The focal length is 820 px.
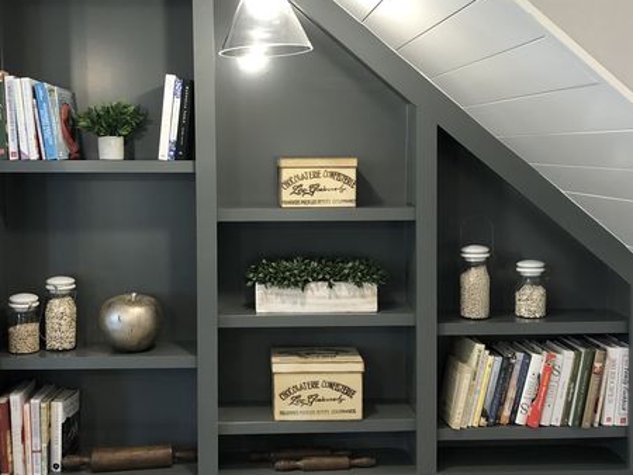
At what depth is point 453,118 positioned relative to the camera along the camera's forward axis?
97.5 inches

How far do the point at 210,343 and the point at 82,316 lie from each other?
0.50 m

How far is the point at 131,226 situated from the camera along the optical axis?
104 inches

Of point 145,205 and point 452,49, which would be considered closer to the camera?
point 452,49

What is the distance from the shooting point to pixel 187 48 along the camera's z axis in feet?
8.55

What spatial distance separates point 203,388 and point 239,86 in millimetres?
955

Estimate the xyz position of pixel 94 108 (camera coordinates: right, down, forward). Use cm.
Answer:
(-68, -39, 245)

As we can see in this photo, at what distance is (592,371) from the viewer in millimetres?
2600

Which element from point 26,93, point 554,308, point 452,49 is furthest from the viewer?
point 554,308

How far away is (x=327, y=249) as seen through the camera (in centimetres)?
271

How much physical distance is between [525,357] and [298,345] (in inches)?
28.2

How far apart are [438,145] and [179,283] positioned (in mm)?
960

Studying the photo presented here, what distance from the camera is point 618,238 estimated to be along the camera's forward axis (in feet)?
8.39

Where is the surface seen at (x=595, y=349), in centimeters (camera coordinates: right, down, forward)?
(86, 34, 261)

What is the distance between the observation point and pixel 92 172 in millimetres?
2417

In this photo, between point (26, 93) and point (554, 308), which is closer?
point (26, 93)

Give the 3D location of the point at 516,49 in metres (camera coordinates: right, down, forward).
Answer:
(0.41, -0.39, 1.70)

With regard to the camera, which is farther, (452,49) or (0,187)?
(0,187)

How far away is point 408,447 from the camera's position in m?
2.73

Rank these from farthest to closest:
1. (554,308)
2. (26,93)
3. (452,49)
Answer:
(554,308) → (26,93) → (452,49)

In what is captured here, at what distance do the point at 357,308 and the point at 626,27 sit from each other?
131cm

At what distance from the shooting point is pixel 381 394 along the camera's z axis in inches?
109

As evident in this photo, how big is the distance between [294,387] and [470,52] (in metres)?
1.15
